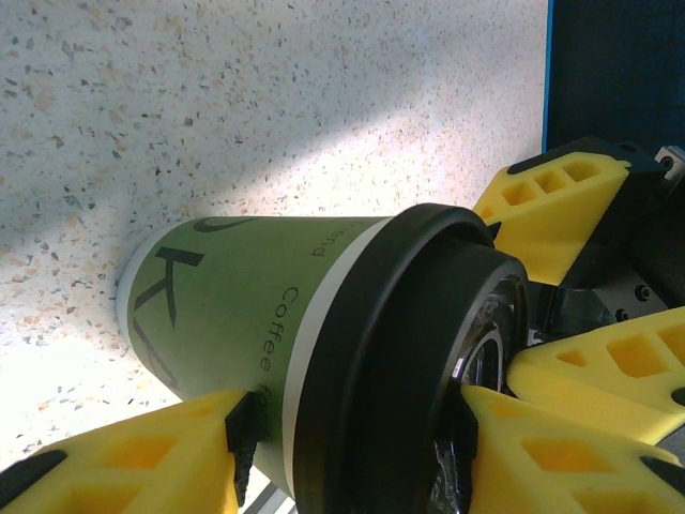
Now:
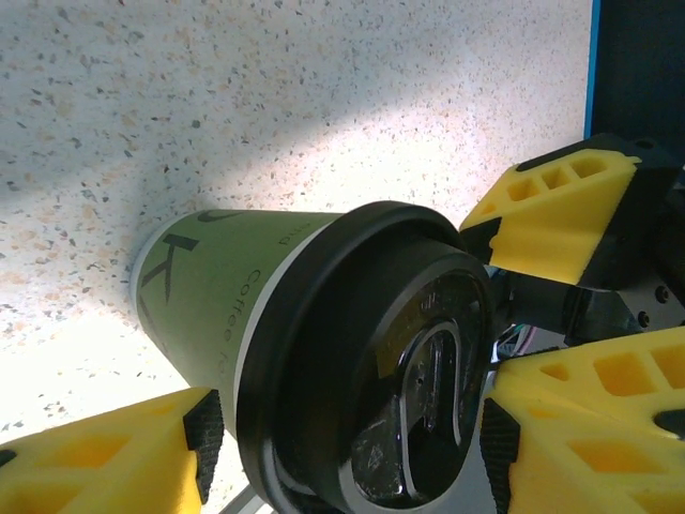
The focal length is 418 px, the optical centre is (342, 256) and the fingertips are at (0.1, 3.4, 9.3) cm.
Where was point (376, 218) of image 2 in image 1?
[430, 221]
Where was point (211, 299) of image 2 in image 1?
[236, 322]
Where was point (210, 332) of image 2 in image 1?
[240, 361]
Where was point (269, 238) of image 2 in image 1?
[297, 249]
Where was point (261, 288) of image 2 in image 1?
[305, 307]
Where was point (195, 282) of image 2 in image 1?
[209, 302]
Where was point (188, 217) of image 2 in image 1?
[184, 226]
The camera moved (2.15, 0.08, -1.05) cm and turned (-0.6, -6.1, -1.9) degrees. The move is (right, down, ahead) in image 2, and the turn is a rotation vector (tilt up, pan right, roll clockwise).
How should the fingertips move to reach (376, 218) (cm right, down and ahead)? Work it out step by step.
Same point in image 1: (430, 221)
Lens distortion: small
Corrected for the turn = (430, 221) rotated by (0.6, 6.1, 1.9) degrees = (479, 219)
Parallax in x = 479 - 376 = 103 px
Pixels from centre = 479 - 342 = 137 px
Depth = (focal length × move right - pixels from centre × move ahead) / parallax = (418 × 2.15 - 137 × (-1.05)) / 103 = (898.7 - (-143.85)) / 103 = 1042.55 / 103 = 10.1 cm
Right of the camera = (x - centre x) × depth / focal length = (376 - 342) × 10.1 / 418 = 0.8 cm
Down from the camera = (y - centre y) × depth / focal length = (218 - 256) × 10.1 / 418 = -0.9 cm
From the fingertips = (right, down, depth) - fingertips = (0.8, -0.9, 10.1) - (0.1, 3.4, 9.3) = (0.7, -4.3, 0.8) cm
Would the fingertips close on that exact spot? no
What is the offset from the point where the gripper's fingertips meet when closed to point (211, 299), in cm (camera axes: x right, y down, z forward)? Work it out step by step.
Same point in image 1: (236, 322)
Lens distortion: small
Corrected for the turn = (236, 322) rotated by (0.6, 6.1, 1.9) degrees = (280, 313)
Parallax in x = 280 - 211 = 69 px
Pixels from centre = 280 - 342 = -62 px
Depth = (focal length × move right - pixels from centre × move ahead) / parallax = (418 × 2.15 - (-62) × (-1.05)) / 69 = (898.7 - 65.1) / 69 = 833.6 / 69 = 12.1 cm
Right of the camera = (x - centre x) × depth / focal length = (211 - 342) × 12.1 / 418 = -3.8 cm
Down from the camera = (y - centre y) × depth / focal length = (299 - 256) × 12.1 / 418 = 1.2 cm
From the fingertips = (right, down, depth) - fingertips = (-3.8, 1.2, 12.1) - (0.1, 3.4, 9.3) = (-3.9, -2.2, 2.8) cm
Would the fingertips close on that exact spot? no
